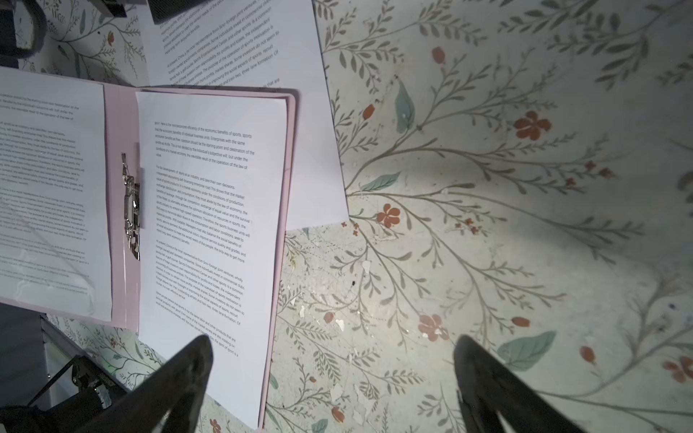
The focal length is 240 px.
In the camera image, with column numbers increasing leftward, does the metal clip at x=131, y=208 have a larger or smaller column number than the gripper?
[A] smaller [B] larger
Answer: B
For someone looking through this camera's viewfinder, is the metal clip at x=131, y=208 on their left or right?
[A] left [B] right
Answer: A
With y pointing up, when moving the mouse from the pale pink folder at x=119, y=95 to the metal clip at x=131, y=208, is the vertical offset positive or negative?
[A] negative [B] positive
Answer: A
